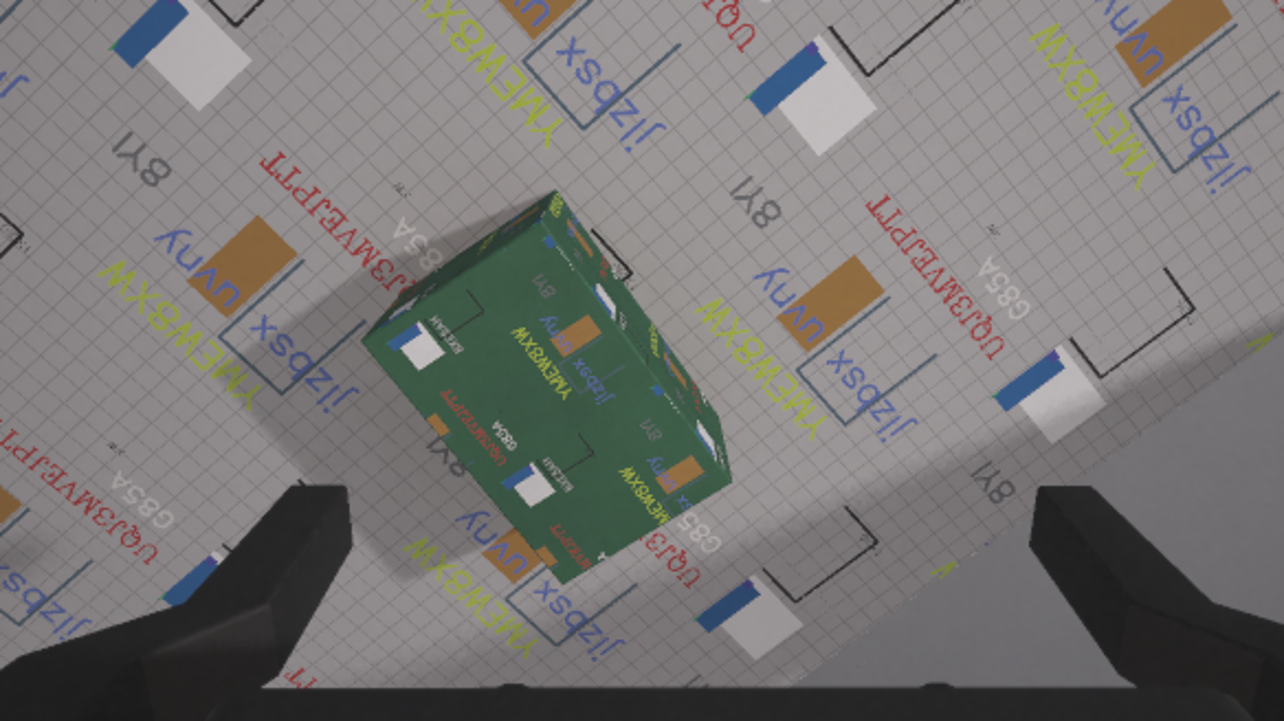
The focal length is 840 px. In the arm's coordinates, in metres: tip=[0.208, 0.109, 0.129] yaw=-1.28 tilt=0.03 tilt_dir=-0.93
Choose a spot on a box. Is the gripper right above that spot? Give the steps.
Box: pixel (555, 390)
Going straight down, the gripper lands at: (657, 214)
Offset right in the picture ≈ -0.036 m
Offset up in the picture ≈ -0.050 m
Picture right, in the arm's axes = (cos(yaw), sin(yaw)) = (cos(-1.28), sin(-1.28)) = (0.287, -0.958)
Picture up, in the arm's axes = (-sin(yaw), cos(yaw)) = (0.958, 0.287)
Move = offset right × picture right + offset up × picture up = -0.036 × (0.287, -0.958) + (-0.050) × (0.958, 0.287) = (-0.058, 0.020) m
Goal = tip + move = (0.208, 0.109) + (-0.058, 0.020) = (0.150, 0.129) m
Length of the move = √((-0.058)² + 0.020²) = 0.061 m
Lined up (within 0.02 m)? 0.061 ≥ 0.02, so no
